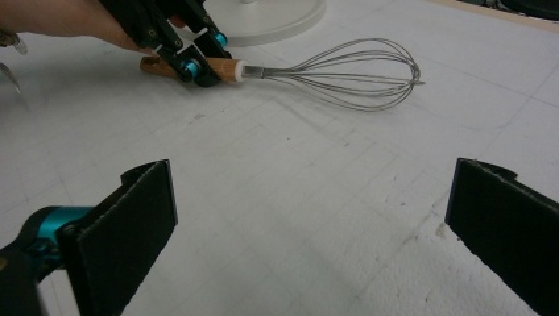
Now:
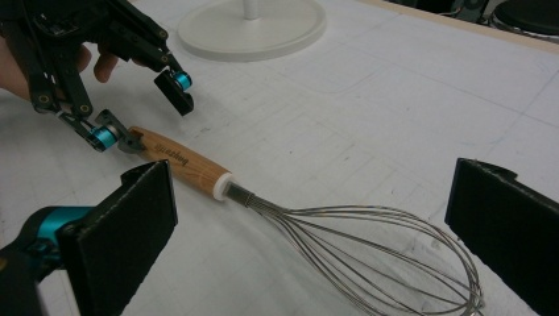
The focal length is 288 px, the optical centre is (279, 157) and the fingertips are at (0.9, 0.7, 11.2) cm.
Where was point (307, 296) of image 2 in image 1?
[306, 287]
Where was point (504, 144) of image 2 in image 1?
[512, 128]
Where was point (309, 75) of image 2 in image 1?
[307, 59]
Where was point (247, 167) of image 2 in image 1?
[243, 154]
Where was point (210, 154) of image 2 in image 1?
[204, 141]
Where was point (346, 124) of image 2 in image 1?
[346, 109]
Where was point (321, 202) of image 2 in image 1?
[319, 189]
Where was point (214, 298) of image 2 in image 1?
[207, 289]
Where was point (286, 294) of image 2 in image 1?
[283, 285]
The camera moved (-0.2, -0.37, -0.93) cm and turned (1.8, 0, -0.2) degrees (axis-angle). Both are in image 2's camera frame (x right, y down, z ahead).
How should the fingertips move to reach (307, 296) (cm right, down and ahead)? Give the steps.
Match in image 1: (306, 287)
Lens distortion: small
With the camera's turn undone = (306, 287) rotated by (-1.8, 0, 0.2) degrees = (306, 298)
Disparity in y = 298 - 296 = 2 px, too small to triangulate
Depth ≈ 15.3 cm
Right of the camera = (x - centre x) * depth / focal length = (307 - 279) * 15.3 / 288 = 1.5 cm
Down from the camera = (y - centre y) * depth / focal length = (296 - 157) * 15.3 / 288 = 7.4 cm
Offset = (right, down, depth) - fingertips = (1.5, 7.4, 15.3) - (0.9, 0.7, 11.2) = (0.6, 6.7, 4.1) cm
Between the fingers? no
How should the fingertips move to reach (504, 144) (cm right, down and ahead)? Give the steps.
Match in image 1: (512, 128)
Lens distortion: small
With the camera's turn undone = (512, 128) rotated by (-1.8, 0, 0.2) degrees = (511, 138)
Disparity in x = 511 - 504 = 7 px, too small to triangulate
Depth ≈ 22.0 cm
Right of the camera ≈ 17.4 cm
Down from the camera ≈ -1.0 cm
Offset = (right, down, depth) - fingertips = (17.4, -1.0, 22.0) - (0.9, 0.7, 11.2) = (16.5, -1.7, 10.8) cm
Between the fingers? no
